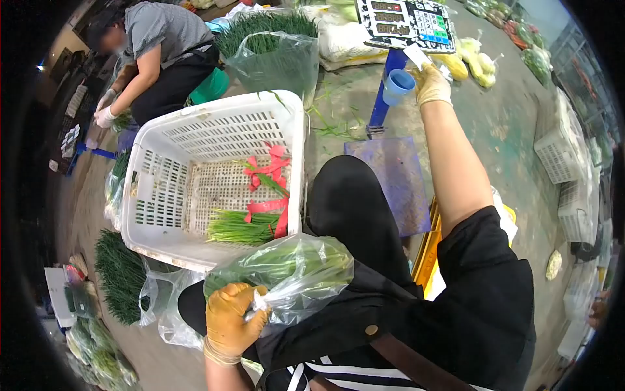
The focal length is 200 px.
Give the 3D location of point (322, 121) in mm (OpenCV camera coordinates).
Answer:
(4, -311, 831)

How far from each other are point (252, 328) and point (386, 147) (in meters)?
0.711

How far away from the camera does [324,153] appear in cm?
81.4

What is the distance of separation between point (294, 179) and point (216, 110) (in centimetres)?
35.7

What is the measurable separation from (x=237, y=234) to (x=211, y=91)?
77.1 cm

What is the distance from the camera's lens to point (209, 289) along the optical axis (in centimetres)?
30.6

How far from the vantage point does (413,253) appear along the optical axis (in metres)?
0.707

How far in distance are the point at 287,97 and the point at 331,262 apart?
0.412m

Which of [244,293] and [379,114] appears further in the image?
[379,114]

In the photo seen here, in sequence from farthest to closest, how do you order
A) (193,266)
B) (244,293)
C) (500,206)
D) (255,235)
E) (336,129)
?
1. (336,129)
2. (255,235)
3. (500,206)
4. (193,266)
5. (244,293)

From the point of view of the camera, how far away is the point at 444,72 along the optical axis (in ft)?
2.430

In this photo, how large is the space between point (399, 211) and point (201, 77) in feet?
3.324

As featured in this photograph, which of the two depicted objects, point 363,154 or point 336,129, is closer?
point 363,154

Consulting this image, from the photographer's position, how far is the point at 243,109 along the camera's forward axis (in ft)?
1.736

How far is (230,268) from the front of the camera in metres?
0.306

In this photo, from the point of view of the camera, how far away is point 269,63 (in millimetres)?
556

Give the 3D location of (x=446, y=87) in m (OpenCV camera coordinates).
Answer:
(0.226, -0.190, 0.272)

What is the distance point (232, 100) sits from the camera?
1.638ft

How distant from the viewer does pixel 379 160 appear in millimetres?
710

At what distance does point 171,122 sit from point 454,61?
1321 millimetres

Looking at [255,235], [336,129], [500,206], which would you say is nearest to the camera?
[500,206]

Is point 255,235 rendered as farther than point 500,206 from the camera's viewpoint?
Yes

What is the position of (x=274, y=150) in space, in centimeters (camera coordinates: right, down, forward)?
(-19.9, -18.0, 81.8)
